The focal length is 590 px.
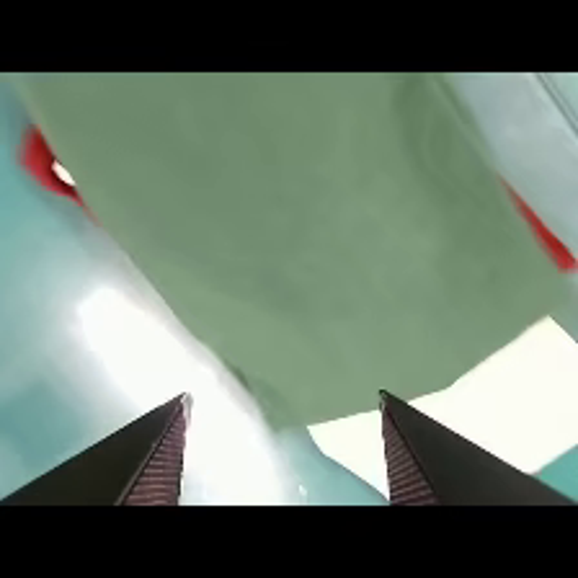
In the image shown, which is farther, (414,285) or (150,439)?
(414,285)

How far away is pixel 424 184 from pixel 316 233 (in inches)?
2.98

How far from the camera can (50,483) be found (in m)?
0.110

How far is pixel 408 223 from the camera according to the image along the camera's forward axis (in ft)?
1.265

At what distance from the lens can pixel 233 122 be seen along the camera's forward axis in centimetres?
36.5

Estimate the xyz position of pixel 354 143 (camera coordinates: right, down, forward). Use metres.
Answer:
(0.065, -0.112, 0.371)

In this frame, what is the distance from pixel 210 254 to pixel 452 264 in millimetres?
162

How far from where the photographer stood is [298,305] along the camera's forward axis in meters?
0.396

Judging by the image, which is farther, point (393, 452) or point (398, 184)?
point (398, 184)

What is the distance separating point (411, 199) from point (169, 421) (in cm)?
28.7

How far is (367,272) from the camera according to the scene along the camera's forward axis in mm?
392

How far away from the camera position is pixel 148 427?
0.140 metres

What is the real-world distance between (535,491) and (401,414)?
4.7cm

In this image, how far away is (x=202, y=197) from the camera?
376 millimetres

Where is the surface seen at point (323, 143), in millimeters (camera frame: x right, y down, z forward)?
(46, -111, 370)

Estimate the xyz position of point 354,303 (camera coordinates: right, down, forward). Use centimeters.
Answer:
(7.0, -1.2, 39.7)

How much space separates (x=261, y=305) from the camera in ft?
1.298

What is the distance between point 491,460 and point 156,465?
7.3 centimetres

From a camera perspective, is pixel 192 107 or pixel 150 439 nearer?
pixel 150 439

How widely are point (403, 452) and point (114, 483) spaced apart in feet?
0.236

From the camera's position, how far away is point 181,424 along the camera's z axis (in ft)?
0.507
